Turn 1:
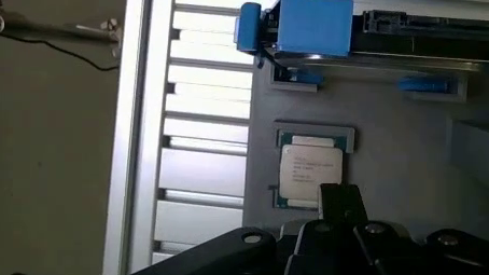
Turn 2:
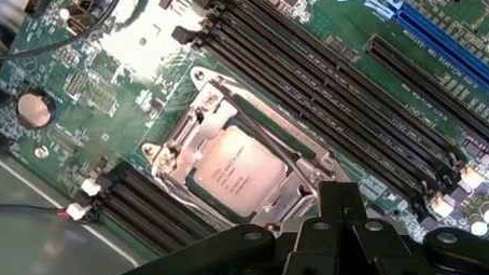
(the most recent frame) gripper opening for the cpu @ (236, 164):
4.3 cm.
